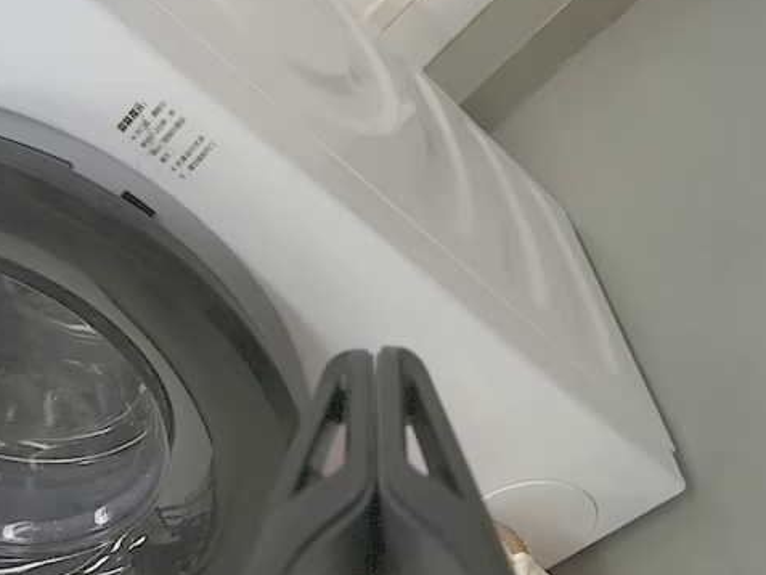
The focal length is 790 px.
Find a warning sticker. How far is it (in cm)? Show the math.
Pixel: (169, 138)
Opposite edges: (129, 109), (198, 167)
Apparent size = √((198 - 129)² + (167 - 109)²) = 90 px
Physical size ≈ 4.5 cm
Distance = focal length × physical size / apparent size = 790 × 4.5 / 90 = 39.5 cm
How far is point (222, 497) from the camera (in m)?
0.51
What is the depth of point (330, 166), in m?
0.45
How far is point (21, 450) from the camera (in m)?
0.60
